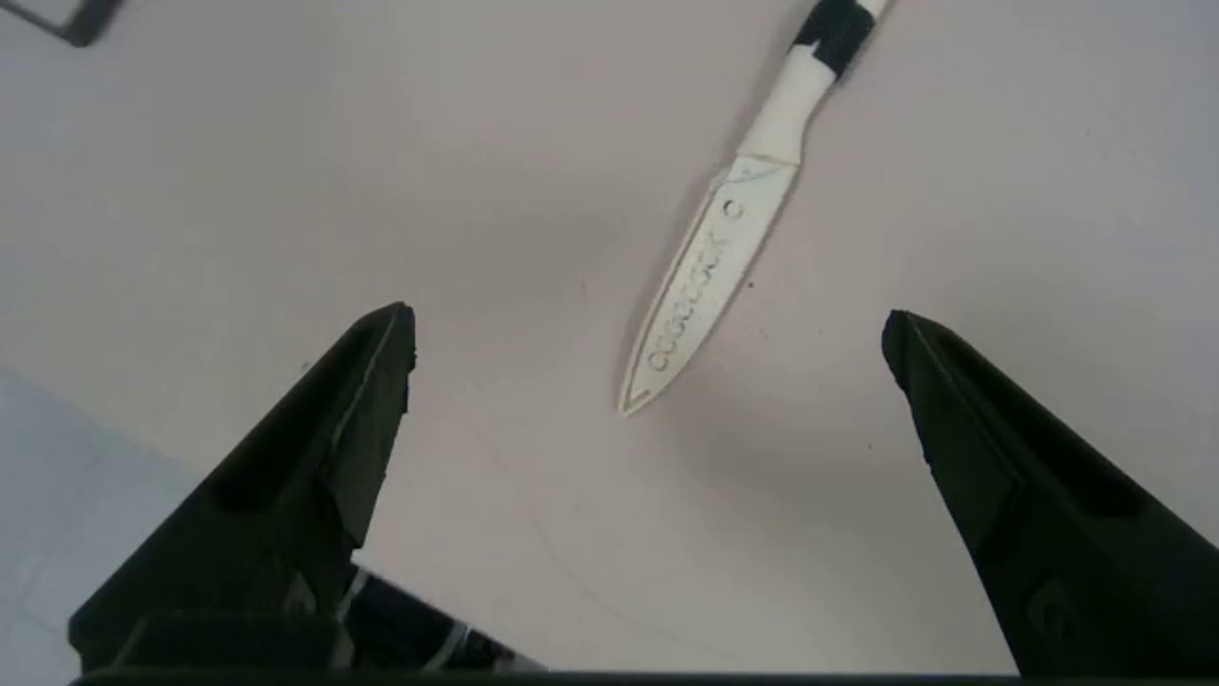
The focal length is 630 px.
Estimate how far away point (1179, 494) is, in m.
0.224
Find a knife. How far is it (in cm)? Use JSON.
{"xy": [747, 191], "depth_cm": 23.8}
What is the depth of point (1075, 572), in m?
0.075
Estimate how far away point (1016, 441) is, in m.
0.089
